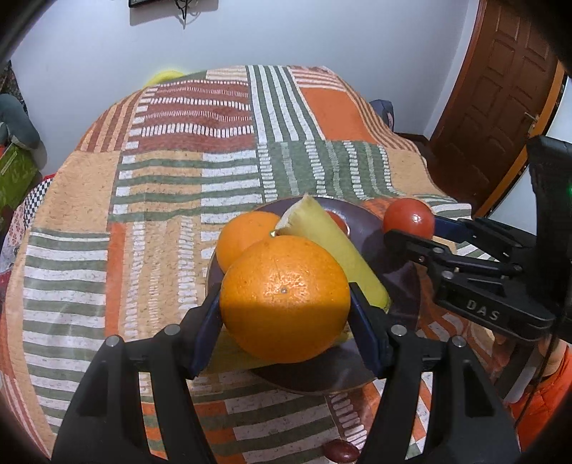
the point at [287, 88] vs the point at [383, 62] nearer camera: the point at [287, 88]
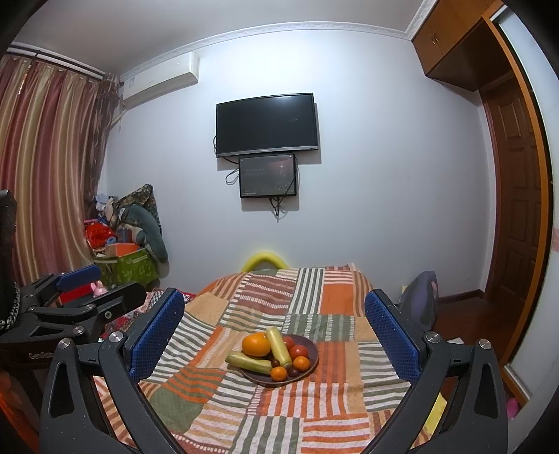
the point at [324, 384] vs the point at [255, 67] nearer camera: the point at [324, 384]
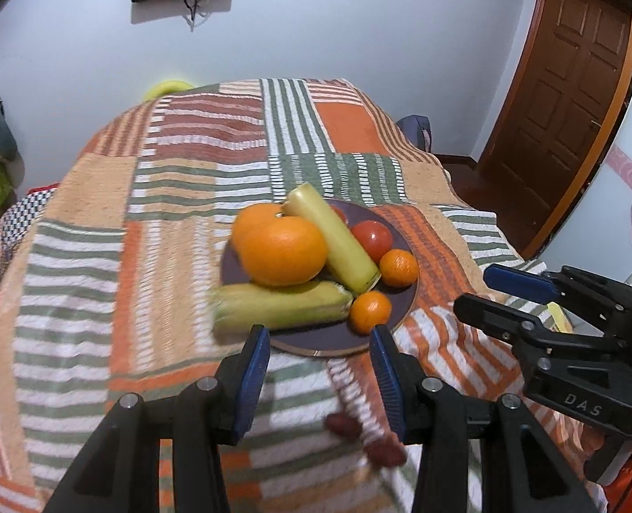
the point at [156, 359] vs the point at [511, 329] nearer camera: the point at [511, 329]
